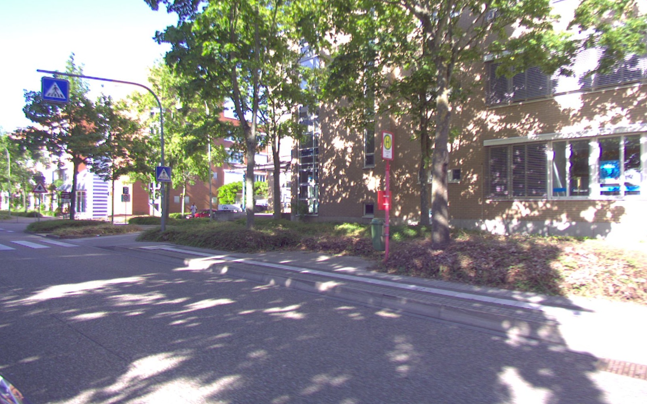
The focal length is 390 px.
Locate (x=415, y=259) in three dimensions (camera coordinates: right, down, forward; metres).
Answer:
(1.90, 1.15, 8.08)

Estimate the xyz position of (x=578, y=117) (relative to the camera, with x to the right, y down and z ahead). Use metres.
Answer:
(9.84, -3.15, 15.13)

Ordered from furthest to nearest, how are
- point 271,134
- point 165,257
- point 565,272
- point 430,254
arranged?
point 271,134
point 165,257
point 430,254
point 565,272

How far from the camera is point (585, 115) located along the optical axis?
15.0m

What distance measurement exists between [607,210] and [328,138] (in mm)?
13728

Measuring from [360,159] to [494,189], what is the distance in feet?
23.5

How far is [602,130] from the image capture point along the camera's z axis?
14482 millimetres

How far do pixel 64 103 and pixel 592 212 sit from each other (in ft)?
91.0

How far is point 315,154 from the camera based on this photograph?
23.7 metres

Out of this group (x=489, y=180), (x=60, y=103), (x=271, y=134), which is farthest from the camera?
(x=60, y=103)

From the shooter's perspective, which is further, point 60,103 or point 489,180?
point 60,103

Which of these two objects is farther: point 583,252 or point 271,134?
point 271,134

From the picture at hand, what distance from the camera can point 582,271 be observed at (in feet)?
20.8

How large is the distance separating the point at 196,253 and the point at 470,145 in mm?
12947

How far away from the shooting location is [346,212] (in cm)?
2197

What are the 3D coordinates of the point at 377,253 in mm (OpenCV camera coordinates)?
(1423, 1314, 10254)

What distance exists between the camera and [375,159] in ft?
67.9

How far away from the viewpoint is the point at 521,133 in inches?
650

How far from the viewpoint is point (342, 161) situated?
874 inches

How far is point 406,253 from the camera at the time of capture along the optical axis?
8.23m

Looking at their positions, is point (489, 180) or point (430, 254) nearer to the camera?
point (430, 254)

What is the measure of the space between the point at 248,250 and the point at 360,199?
10.8 meters

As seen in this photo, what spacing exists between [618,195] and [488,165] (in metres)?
4.78
